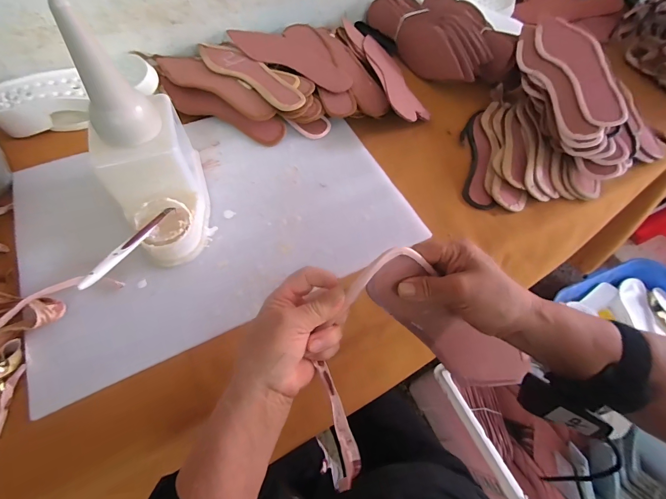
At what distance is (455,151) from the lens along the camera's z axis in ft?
1.829

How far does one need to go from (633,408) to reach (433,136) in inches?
18.14

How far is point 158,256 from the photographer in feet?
1.354

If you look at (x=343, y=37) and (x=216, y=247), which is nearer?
(x=216, y=247)

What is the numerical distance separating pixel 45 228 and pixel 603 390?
68.8 cm

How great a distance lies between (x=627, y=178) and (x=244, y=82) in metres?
0.675

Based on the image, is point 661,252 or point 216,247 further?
point 661,252

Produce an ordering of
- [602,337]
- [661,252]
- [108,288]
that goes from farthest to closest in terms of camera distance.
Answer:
[661,252] → [108,288] → [602,337]

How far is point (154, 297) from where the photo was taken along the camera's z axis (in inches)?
16.13

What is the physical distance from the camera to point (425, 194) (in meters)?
0.509

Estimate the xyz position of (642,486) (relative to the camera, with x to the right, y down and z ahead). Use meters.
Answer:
(0.691, 0.530, 0.727)

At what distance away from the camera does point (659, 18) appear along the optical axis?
682 millimetres

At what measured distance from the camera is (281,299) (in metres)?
0.284

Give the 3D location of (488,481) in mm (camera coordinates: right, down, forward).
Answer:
(342, 512, 719)

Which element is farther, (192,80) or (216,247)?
(192,80)

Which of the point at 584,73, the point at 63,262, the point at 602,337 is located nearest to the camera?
the point at 602,337

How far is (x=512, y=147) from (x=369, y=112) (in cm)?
24.6

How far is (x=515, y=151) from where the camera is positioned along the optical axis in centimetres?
53.9

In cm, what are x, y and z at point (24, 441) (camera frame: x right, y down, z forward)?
(-32.0, 19.9, 33.8)

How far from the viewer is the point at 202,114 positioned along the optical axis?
56.2 cm

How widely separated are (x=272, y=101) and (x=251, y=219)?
20.7 centimetres

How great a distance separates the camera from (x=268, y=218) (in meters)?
0.473

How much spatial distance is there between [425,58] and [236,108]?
37.0 centimetres
